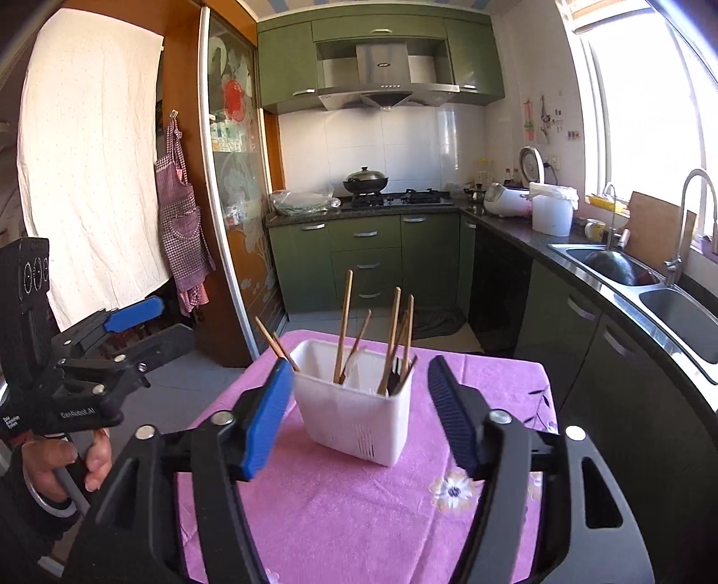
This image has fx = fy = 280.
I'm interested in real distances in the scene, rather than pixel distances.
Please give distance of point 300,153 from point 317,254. Estimated: 0.91 m.
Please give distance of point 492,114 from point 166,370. Estimated: 3.17 m.
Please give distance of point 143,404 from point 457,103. Estimated: 3.21 m.
